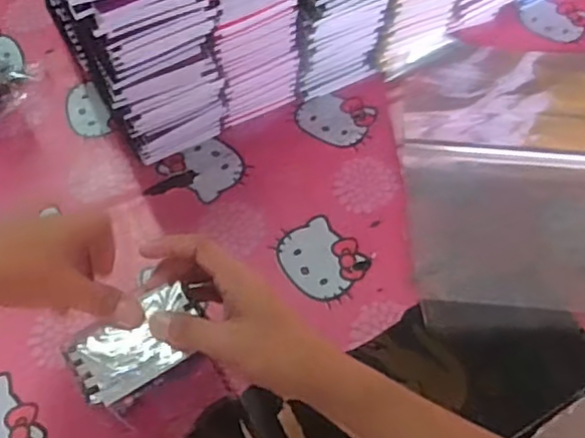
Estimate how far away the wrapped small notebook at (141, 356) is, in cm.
43.8
